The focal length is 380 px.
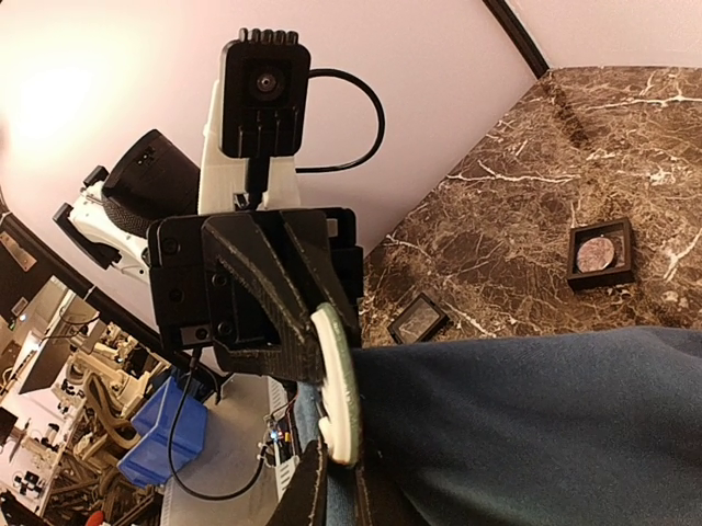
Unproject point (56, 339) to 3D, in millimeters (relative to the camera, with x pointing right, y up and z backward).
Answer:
(-724, -192, -753)

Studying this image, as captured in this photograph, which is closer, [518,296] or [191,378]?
[518,296]

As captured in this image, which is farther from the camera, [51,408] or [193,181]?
[51,408]

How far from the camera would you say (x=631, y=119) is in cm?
38.5

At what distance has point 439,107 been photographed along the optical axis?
2.141 feet

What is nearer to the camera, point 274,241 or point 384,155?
point 274,241

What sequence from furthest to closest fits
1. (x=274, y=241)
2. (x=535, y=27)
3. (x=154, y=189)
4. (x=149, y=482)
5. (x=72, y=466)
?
1. (x=72, y=466)
2. (x=149, y=482)
3. (x=535, y=27)
4. (x=154, y=189)
5. (x=274, y=241)

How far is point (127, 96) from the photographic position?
1.803 ft

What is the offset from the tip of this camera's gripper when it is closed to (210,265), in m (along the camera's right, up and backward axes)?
(-0.055, 0.051, -0.056)

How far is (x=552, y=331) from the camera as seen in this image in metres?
0.319

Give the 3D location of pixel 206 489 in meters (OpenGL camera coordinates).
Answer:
(-0.238, -0.400, -0.554)

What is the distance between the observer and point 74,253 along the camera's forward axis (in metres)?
0.633

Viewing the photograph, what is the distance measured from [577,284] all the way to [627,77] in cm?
41.1

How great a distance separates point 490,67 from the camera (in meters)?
0.647

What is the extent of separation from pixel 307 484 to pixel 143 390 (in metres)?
1.384

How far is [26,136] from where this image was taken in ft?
1.721

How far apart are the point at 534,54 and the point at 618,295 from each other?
0.608 metres

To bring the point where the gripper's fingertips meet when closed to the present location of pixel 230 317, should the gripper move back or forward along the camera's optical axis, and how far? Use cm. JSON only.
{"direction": "forward", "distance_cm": 6.2}

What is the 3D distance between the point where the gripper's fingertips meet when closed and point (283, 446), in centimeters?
46.6

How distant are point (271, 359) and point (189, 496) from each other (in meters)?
0.663

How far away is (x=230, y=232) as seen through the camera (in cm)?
13.2

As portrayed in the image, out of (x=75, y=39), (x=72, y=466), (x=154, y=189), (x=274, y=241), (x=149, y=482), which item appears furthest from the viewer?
(x=72, y=466)

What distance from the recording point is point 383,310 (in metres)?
0.554

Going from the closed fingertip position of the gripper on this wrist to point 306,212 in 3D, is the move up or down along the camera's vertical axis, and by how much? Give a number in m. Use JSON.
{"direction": "up", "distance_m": 0.072}

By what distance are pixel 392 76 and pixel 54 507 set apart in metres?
3.962

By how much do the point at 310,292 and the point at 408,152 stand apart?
61.0 centimetres

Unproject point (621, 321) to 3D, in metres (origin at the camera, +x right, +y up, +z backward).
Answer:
(0.249, -0.051, -0.267)
